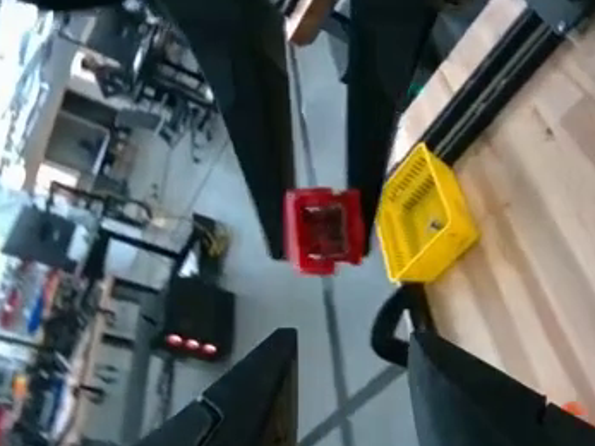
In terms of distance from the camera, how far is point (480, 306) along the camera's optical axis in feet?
1.932

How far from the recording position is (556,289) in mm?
510

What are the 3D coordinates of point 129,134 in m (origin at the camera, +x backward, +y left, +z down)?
(-5.114, 1.508, -0.787)

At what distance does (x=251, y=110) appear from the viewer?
131 mm

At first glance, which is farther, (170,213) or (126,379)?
(170,213)

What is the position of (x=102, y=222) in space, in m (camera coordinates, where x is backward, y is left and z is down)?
(-4.270, 1.479, -0.001)

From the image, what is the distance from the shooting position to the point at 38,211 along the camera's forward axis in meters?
4.087

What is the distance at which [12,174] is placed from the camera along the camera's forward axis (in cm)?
436.5

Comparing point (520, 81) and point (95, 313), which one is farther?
point (95, 313)

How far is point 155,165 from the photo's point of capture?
5163 mm

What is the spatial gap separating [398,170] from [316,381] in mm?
1967

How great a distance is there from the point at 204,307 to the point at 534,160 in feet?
10.811

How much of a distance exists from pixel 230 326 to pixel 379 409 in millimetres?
1828

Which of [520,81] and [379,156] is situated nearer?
[379,156]

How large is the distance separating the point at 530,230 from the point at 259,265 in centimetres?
318.3

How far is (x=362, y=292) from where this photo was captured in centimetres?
244.3

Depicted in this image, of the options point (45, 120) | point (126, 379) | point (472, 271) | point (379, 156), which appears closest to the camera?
point (379, 156)

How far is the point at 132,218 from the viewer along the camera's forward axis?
454.7 centimetres

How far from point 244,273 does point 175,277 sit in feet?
1.548

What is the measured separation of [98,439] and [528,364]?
10.873ft

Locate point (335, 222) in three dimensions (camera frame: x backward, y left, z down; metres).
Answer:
(-0.114, -0.008, 0.000)

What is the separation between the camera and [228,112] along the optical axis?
13.2 centimetres

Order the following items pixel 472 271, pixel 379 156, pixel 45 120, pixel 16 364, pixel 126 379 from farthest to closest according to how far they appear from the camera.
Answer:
pixel 45 120, pixel 16 364, pixel 126 379, pixel 472 271, pixel 379 156
